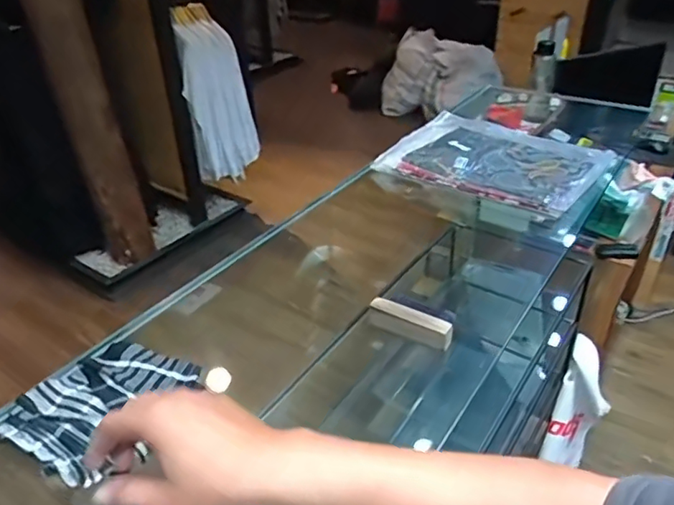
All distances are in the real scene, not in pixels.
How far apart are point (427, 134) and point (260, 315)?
1.60m

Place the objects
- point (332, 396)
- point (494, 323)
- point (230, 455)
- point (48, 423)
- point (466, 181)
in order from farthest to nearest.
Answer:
point (332, 396) > point (494, 323) > point (466, 181) > point (48, 423) > point (230, 455)

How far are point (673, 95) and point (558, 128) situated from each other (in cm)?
51.5

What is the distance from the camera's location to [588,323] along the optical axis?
1.78 metres

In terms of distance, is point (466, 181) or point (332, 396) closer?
point (466, 181)

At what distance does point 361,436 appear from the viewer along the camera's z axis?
1.74 meters

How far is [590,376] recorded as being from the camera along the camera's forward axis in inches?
55.91

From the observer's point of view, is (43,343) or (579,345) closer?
(579,345)

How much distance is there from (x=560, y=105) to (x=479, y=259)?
0.55 metres

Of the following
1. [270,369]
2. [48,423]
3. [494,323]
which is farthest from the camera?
[270,369]

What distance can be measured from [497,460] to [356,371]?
4.965ft

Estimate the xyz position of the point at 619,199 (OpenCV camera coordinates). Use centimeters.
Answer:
(76.4, -14.3, 148.8)

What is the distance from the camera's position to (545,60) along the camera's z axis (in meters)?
1.57

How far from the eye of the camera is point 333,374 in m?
1.92

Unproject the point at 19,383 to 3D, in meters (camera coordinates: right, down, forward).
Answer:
(-1.324, 0.545, 2.288)

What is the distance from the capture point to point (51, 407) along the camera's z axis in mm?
560

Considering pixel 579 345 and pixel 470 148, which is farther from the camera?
pixel 579 345

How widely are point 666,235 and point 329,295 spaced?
5.184ft

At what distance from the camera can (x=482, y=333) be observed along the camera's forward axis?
1.70m

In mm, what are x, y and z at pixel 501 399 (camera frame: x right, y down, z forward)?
(530, 473, 1771)

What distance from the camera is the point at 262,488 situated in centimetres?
38.3

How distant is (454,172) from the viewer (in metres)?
0.96

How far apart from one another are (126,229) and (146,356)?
2.35 metres
